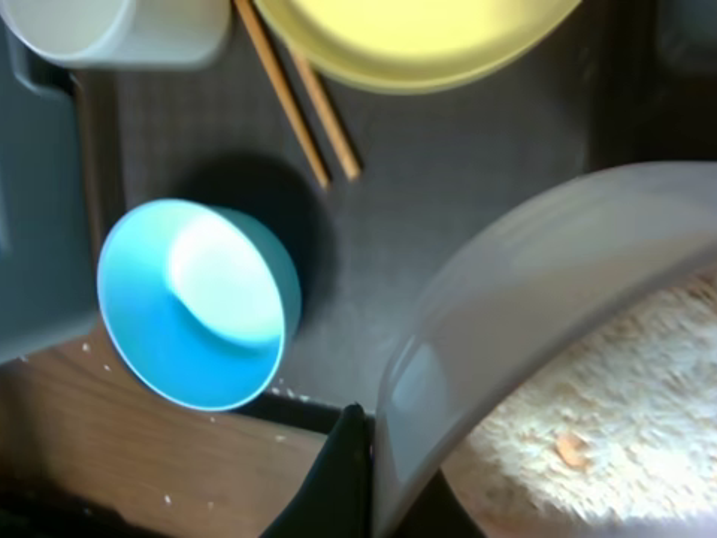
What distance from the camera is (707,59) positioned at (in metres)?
0.198

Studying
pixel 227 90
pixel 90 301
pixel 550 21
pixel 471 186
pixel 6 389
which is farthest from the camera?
pixel 6 389

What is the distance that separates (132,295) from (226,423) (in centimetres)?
10.9

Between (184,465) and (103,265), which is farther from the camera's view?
(184,465)

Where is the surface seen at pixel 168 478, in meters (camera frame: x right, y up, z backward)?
(-0.144, -0.159, -0.369)

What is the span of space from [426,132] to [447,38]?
4.4 cm

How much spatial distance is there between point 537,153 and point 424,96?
61 mm

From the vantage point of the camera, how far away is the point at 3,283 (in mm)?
288

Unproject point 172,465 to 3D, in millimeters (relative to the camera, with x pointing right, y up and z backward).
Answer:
(-138, -146, -363)

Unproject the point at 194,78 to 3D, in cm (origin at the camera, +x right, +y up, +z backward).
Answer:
(-9.4, 10.9, -27.9)

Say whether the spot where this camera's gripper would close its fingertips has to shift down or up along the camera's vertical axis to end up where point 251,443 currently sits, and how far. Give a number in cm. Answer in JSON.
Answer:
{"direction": "down", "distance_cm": 8.4}

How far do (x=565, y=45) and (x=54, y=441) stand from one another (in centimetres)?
46.1

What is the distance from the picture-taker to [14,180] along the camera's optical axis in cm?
28.5

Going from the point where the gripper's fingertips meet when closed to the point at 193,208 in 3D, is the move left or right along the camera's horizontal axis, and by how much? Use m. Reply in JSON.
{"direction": "left", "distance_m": 0.087}

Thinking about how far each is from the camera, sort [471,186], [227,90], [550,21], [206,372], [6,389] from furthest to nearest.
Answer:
[6,389]
[206,372]
[227,90]
[471,186]
[550,21]

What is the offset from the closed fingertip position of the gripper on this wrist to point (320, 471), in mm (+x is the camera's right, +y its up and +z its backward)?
(-7, 7, 28)

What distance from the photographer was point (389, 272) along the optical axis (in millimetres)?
268

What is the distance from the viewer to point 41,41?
0.211 m

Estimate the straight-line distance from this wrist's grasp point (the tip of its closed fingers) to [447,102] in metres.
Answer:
0.188

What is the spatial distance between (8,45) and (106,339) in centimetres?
19.5

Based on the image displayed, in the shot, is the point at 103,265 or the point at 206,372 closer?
the point at 103,265

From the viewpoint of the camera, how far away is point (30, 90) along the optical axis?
0.286 m

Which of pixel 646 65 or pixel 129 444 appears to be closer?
pixel 646 65

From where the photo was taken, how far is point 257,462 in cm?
33.5

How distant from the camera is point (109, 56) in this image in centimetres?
21.3

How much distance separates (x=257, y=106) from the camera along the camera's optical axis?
0.270 m
